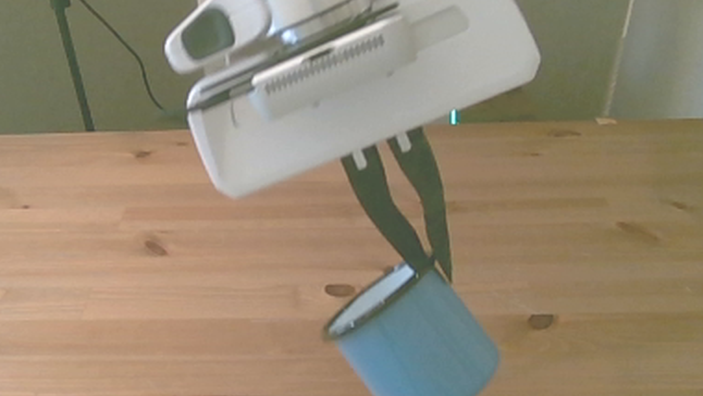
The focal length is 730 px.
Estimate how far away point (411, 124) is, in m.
0.41
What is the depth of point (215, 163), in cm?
42.9
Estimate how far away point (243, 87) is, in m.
0.41
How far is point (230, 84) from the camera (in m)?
0.41
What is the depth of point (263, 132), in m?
0.42
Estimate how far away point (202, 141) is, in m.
0.42
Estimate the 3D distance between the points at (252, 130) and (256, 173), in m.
0.03
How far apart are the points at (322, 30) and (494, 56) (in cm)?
9.3
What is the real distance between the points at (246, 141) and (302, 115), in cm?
3.6
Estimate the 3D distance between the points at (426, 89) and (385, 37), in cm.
3.6
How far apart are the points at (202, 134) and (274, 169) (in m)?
0.05
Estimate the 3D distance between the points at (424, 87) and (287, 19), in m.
0.08
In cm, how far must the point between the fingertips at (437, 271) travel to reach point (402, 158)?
7.9
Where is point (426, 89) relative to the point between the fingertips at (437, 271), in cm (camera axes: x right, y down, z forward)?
-1.5, -10.5, -5.1
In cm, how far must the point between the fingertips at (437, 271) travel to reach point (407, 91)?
11.8
